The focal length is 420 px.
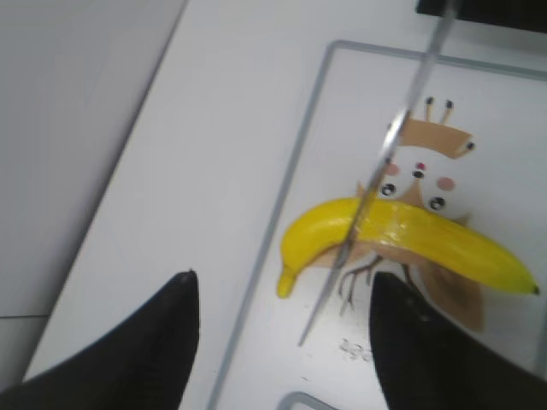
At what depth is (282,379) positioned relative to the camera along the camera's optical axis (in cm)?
33.9

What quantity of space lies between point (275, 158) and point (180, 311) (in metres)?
0.293

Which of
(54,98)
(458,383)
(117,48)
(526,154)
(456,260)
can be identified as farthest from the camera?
(117,48)

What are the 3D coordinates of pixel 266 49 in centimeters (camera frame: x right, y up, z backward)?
(-1.0, 14.4, -42.3)

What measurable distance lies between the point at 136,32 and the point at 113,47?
1.37 inches

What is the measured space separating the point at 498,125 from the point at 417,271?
13.4 centimetres

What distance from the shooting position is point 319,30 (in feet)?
1.343

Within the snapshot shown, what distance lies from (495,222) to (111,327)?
1.154 ft

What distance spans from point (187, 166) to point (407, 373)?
13.77 inches

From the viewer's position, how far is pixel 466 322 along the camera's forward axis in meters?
0.310

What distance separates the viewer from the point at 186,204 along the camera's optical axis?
1.348 feet

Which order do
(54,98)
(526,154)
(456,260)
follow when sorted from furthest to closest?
(54,98) → (526,154) → (456,260)

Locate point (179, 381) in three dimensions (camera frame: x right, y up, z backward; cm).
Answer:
(-2.5, -5.0, -11.1)

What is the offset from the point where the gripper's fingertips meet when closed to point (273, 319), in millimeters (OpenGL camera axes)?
(-4, -74, -233)

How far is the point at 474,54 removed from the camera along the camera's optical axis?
14.11 inches

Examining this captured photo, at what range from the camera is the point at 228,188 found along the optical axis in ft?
1.314

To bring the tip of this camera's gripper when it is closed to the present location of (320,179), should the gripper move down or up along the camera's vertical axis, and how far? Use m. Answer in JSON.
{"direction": "up", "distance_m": 0.044}

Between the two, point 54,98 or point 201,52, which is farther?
point 201,52

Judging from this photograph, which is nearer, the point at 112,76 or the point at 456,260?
the point at 456,260

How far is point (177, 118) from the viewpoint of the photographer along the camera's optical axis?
0.437 meters

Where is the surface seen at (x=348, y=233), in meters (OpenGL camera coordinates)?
(0.056, -0.031, -0.323)

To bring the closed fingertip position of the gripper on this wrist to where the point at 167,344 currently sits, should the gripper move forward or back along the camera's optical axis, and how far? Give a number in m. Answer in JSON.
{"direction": "back", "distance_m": 0.021}

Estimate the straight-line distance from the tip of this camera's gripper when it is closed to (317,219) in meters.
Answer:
0.213

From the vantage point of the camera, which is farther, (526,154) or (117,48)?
(117,48)

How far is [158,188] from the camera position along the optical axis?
425mm

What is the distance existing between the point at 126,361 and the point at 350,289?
11.11 inches

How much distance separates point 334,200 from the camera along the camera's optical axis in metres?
0.332
